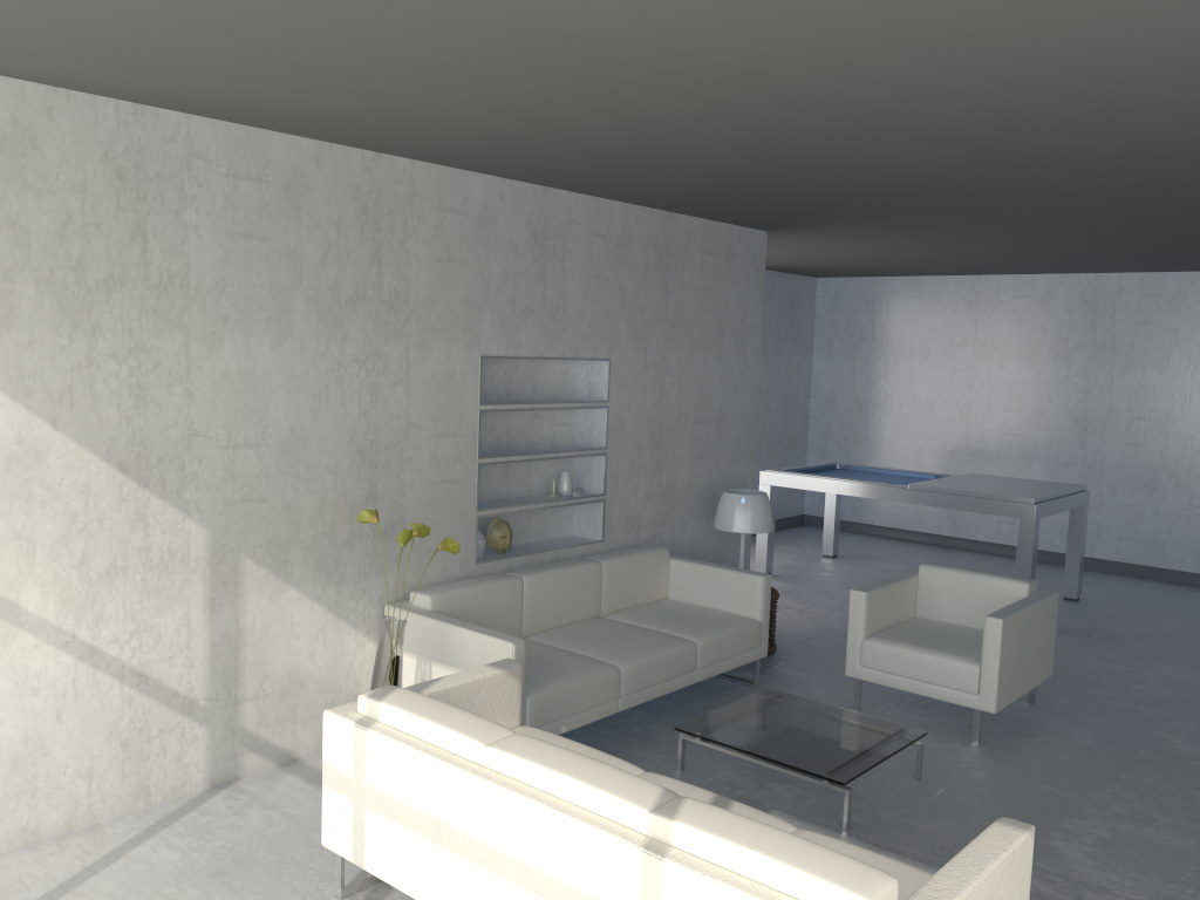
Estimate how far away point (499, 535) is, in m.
5.14
